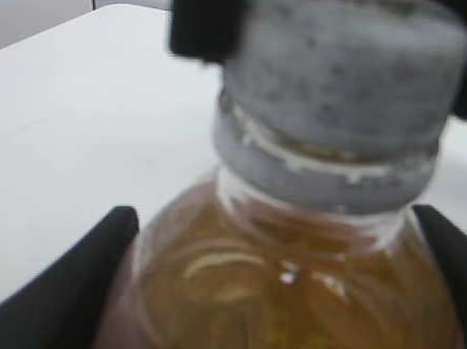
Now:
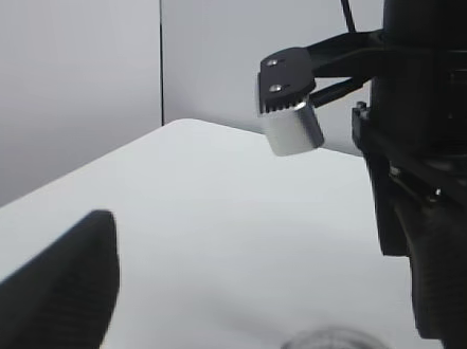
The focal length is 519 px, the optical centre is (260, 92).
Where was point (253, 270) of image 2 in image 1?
[198, 139]
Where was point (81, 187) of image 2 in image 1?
[3, 66]
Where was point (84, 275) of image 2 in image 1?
on the gripper
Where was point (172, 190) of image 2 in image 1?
[107, 69]
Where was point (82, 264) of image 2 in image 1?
on the gripper
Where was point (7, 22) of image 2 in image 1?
out of view
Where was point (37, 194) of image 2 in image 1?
out of view
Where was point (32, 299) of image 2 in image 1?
on the gripper
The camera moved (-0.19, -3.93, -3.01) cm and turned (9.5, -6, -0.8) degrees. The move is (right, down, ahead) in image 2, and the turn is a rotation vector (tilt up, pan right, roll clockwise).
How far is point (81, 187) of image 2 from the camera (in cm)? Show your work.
Same point in image 1: (3, 66)
Lens distortion: small
Corrected for the turn = (3, 66) rotated by (-9.5, 6, 0.8) degrees = (66, 149)
Parallax in y = 149 - 187 = -38 px
Pixels from centre = 149 - 92 = 57 px
Depth = (focal length * move down - pixels from centre * move ahead) / parallax = (519 * (-3.93) - 57 * (-3.01)) / (-38) = (-2039.67 - (-171.57)) / (-38) = -1868.1 / (-38) = 49.2 cm
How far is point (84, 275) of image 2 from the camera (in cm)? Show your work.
Same point in image 1: it moves with the camera, so can't triangulate
Estimated depth: about 9.8 cm
